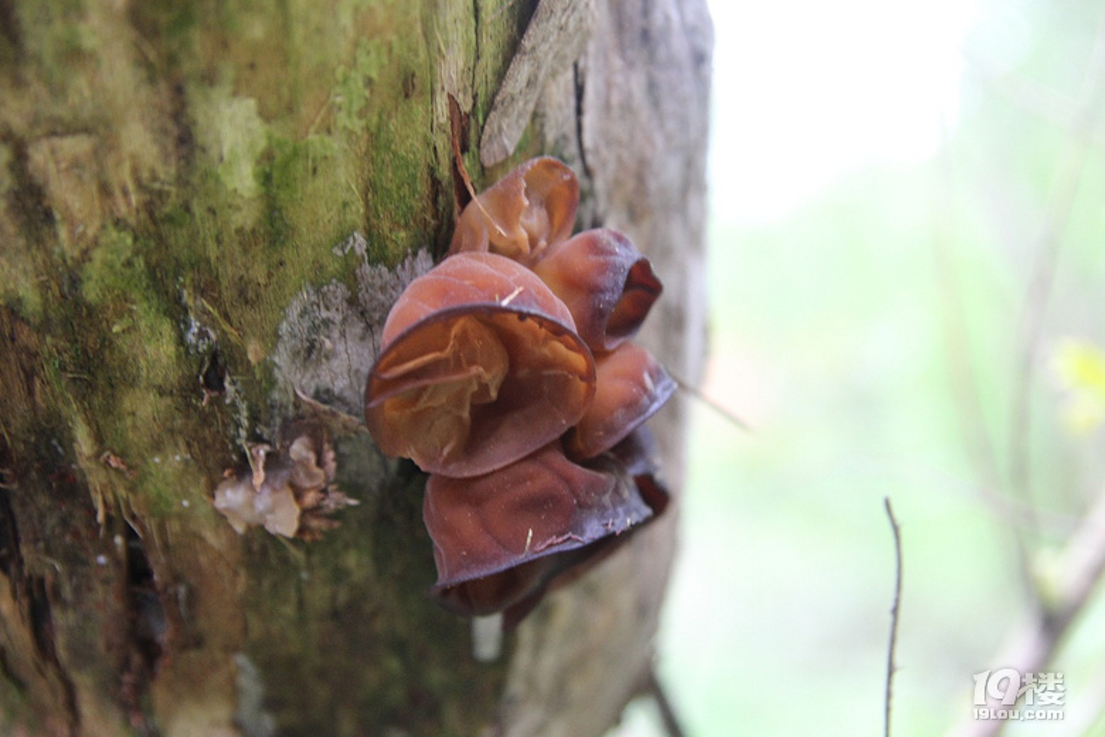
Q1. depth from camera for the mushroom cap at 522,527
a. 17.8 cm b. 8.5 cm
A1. a. 17.8 cm

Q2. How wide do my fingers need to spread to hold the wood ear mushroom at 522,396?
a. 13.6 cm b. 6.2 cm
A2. b. 6.2 cm

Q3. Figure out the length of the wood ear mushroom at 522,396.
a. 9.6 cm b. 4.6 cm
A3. a. 9.6 cm

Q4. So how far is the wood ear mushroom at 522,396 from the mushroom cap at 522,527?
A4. 2.8 cm.

